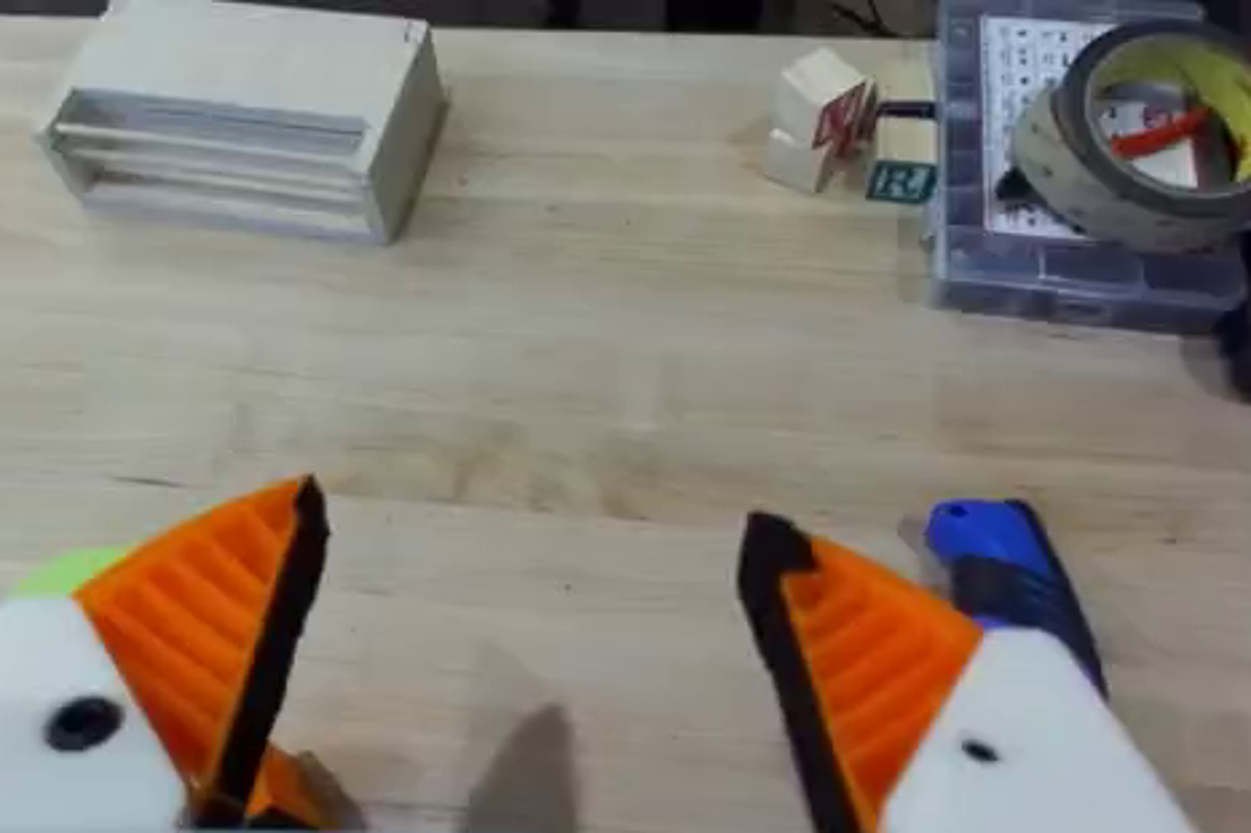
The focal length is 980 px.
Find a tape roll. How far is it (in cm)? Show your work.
Pixel: (1158, 215)
Edges: (1080, 52), (1246, 219)
Span in pixels = √((1246 − 1080)² + (219 − 52)²) = 235 px
Real span ≈ 10.3 cm
Distance from the camera = focal length × real span ÷ span in pixels = 980 × 10.3 ÷ 235 = 43.0 cm
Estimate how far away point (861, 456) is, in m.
0.443
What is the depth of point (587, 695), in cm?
40.3
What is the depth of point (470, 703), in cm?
40.5
